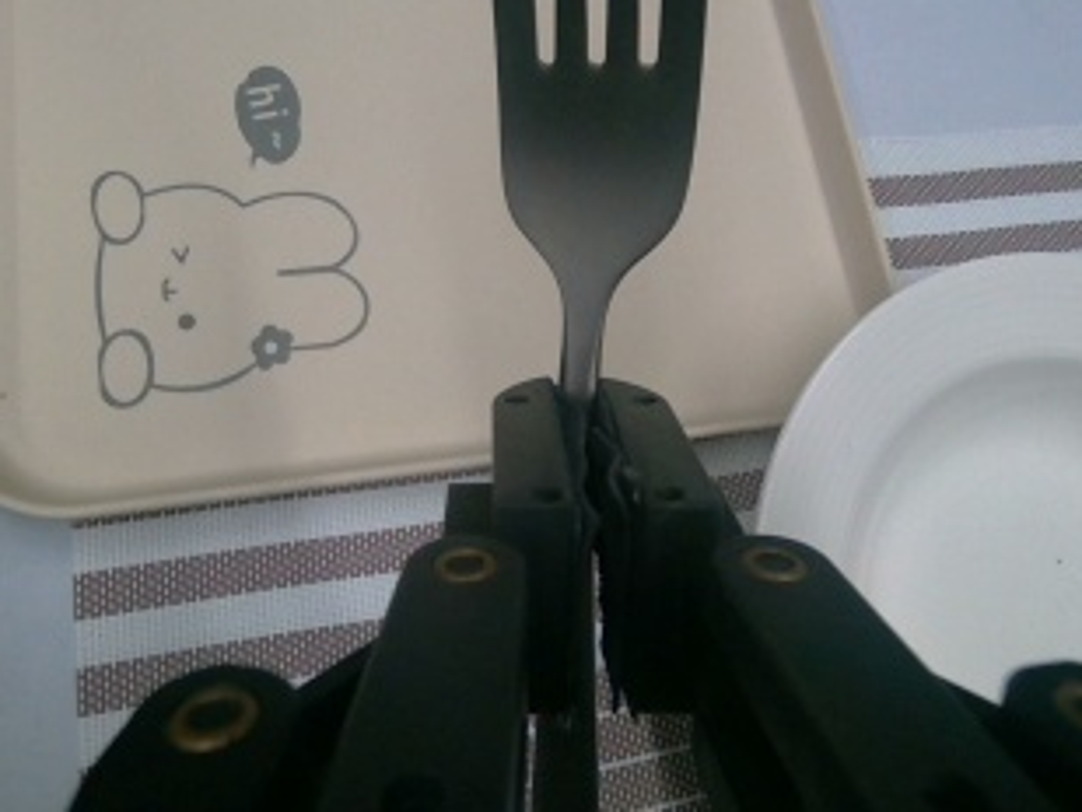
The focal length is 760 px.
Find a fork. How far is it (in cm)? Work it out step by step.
Position in the image: (597, 117)
Endpoints: (505, 197), (684, 197)
Span in pixels = 684 - 505 = 179 px
True span ≈ 2.5 cm
Depth = focal length · true span / span in pixels = 760 · 2.5 / 179 = 10.6 cm
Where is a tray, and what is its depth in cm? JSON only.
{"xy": [239, 295], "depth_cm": 21.1}
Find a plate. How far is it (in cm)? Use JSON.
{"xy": [1013, 463], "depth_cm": 23.2}
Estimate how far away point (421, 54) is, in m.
0.239
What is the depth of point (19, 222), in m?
0.205
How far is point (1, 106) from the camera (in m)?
0.211
